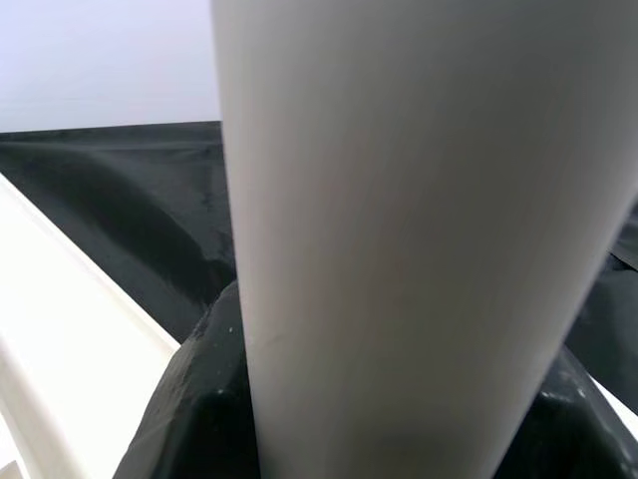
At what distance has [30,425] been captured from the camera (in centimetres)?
19.3

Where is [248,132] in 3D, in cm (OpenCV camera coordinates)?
(-0.9, -1.3, 5.0)

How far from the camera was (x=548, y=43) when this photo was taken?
0.039m

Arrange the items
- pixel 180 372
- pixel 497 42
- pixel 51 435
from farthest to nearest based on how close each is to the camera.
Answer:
pixel 51 435 → pixel 180 372 → pixel 497 42

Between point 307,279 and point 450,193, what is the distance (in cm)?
2.1

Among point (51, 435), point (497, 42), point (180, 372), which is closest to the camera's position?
point (497, 42)

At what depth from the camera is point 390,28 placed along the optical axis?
3.9 centimetres

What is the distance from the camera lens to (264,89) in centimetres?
4.6

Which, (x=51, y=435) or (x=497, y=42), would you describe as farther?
(x=51, y=435)

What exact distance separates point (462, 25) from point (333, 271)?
0.030m

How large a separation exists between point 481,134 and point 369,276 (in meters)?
0.021

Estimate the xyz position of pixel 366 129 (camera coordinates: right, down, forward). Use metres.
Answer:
(0.005, -0.011, 0.043)

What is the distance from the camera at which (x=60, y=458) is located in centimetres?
18.0

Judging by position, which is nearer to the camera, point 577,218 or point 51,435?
point 577,218

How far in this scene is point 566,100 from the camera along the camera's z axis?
41 millimetres

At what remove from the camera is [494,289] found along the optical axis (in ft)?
0.164

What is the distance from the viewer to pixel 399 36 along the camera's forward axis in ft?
0.129

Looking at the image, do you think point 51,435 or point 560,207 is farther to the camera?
point 51,435

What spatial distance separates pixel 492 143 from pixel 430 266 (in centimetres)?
1.6

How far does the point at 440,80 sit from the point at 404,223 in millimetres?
16

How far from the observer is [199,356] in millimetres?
60

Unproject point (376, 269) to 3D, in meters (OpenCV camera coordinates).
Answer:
(0.007, 0.004, 0.050)
